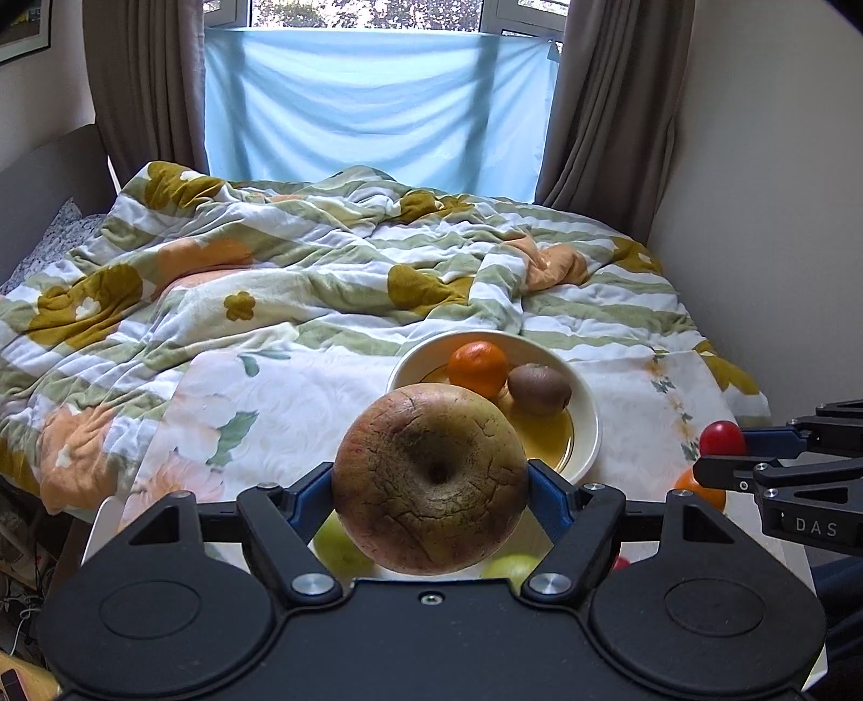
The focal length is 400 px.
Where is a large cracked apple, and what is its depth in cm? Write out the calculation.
Location: (430, 471)
Endpoints: (342, 521), (517, 436)
Span in the image = sqrt((517 - 342)^2 + (521 - 436)^2) = 195 px
True span ≈ 6.1 cm
Depth = focal length * true span / span in the image = 400 * 6.1 / 195 = 12.5 cm
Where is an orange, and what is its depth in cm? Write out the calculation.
Location: (478, 366)
Endpoints: (451, 354), (506, 378)
Span in the image = sqrt((506 - 451)^2 + (378 - 354)^2) = 60 px
True span ≈ 5.5 cm
Depth = focal length * true span / span in the image = 400 * 5.5 / 60 = 36.7 cm
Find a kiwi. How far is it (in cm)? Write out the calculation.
Location: (540, 390)
Endpoints: (509, 374), (567, 404)
Span in the image = sqrt((567 - 509)^2 + (404 - 374)^2) = 65 px
True span ≈ 6.1 cm
Depth = focal length * true span / span in the image = 400 * 6.1 / 65 = 37.5 cm
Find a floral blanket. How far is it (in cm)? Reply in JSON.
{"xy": [355, 261], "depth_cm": 80.8}
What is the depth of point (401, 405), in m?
0.126
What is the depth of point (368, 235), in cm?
98.7
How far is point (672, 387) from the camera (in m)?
0.430
